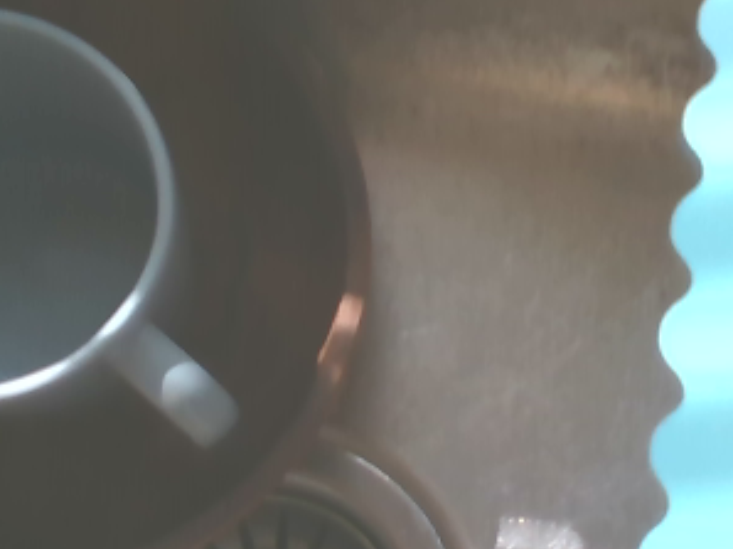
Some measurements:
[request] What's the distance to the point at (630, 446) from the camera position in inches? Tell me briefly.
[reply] Roughly 16.6 inches from the viewpoint.
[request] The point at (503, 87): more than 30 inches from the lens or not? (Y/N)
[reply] N
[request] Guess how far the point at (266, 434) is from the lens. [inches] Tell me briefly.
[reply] About 15.2 inches from the camera.
